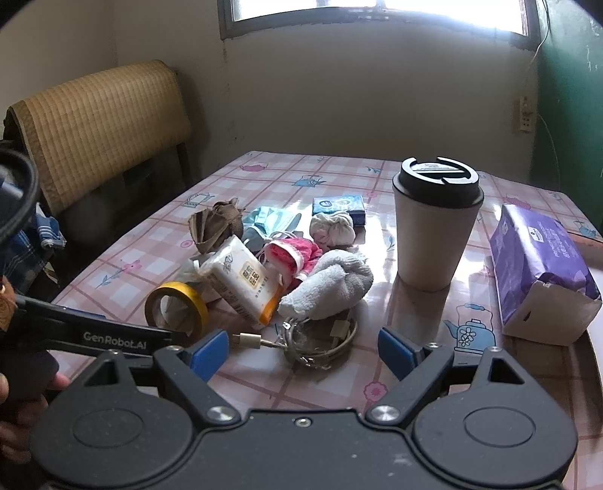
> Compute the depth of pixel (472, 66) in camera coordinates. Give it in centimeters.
74.5
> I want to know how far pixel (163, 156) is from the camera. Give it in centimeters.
127.2
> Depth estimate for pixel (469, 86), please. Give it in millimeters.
804
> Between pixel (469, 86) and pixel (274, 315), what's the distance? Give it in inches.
45.7
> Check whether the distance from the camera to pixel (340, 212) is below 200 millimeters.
No
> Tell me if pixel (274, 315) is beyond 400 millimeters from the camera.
No
